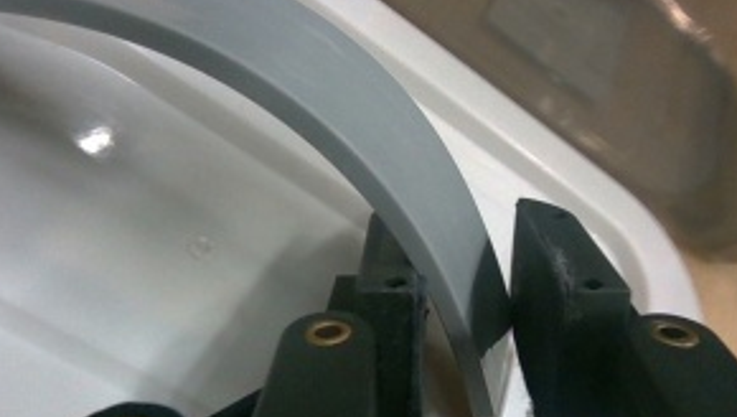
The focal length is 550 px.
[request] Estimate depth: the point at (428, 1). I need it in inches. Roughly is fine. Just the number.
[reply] 7
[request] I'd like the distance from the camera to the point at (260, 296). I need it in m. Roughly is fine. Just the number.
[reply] 0.10
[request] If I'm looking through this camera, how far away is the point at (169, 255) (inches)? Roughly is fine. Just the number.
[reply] 4
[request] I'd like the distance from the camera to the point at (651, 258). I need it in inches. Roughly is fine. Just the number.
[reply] 6
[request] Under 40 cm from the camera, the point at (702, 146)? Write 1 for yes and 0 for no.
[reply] 1
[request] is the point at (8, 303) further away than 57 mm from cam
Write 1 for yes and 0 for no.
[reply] 1
